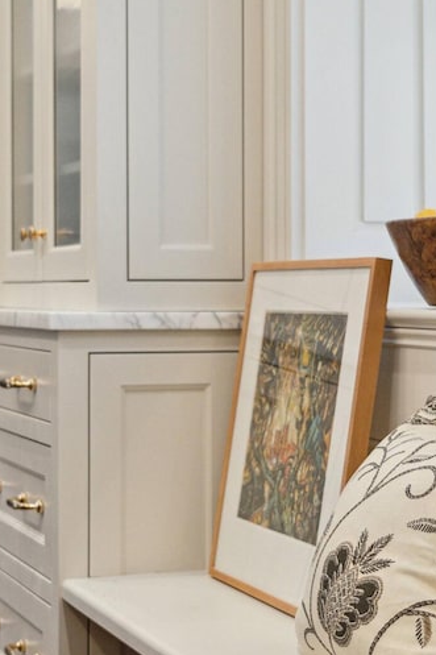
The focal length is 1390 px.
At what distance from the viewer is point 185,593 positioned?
7.84ft

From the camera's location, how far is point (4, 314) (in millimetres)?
2789

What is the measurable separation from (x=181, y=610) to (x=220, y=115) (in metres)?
0.95

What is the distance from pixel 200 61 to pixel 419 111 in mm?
425

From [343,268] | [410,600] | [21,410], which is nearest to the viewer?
[410,600]

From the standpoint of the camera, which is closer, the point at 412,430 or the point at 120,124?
the point at 412,430

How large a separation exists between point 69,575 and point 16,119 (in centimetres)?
112

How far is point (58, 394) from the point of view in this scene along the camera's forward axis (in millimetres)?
2512

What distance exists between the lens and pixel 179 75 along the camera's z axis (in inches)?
103

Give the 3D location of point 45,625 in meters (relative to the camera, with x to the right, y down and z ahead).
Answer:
(-0.32, 0.55, 2.60)

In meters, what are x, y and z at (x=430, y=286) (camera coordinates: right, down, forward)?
(0.33, -0.06, 2.14)

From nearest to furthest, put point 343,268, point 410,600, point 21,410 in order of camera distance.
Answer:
1. point 410,600
2. point 343,268
3. point 21,410

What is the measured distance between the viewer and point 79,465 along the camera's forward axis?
8.30 ft

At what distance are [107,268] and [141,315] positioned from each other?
0.11m

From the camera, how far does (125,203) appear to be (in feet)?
8.50

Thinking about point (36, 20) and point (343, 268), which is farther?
point (36, 20)

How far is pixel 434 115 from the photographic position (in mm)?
2630

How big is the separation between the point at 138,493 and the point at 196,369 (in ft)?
0.83

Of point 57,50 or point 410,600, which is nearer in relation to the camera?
point 410,600

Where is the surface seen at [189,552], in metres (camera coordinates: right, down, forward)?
(-0.05, 0.42, 2.61)

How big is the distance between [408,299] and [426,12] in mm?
546

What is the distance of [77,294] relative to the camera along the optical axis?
2685mm

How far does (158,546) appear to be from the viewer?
259 centimetres
